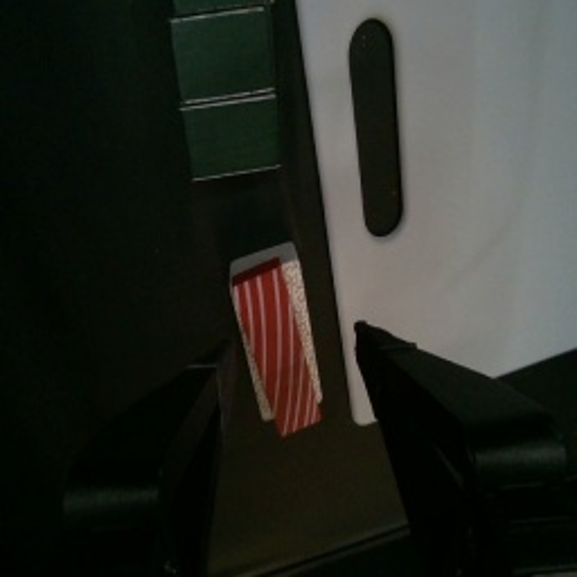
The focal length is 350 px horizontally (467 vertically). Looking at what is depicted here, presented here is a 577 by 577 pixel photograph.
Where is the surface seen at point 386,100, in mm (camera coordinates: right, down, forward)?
(50, -69, 167)

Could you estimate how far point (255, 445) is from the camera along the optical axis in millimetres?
232

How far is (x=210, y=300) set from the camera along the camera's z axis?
0.194 metres

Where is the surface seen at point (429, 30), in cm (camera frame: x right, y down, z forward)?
(6.7, -9.0, 15.9)

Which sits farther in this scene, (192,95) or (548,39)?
(548,39)

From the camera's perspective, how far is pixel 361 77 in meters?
0.163

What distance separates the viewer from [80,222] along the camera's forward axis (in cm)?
17.4

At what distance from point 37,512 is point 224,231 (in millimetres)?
199

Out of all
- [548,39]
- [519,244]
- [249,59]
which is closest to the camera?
[249,59]

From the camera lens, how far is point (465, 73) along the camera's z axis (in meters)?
0.166

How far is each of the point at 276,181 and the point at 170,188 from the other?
2.06 inches

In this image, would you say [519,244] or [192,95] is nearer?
[192,95]

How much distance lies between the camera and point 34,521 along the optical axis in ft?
0.781

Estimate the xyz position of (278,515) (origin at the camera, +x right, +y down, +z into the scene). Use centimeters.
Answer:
(-0.3, 12.3, 25.6)

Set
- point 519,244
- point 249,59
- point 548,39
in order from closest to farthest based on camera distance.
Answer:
1. point 249,59
2. point 548,39
3. point 519,244

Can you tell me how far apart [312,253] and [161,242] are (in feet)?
0.260

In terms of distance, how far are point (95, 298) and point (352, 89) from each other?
0.508 feet

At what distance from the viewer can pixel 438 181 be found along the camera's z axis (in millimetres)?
183

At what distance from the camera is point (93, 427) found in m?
0.216

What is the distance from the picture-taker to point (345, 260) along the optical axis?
7.60 inches

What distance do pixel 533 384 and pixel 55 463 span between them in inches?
12.51

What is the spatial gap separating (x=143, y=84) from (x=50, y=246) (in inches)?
3.11

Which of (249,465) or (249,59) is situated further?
(249,465)
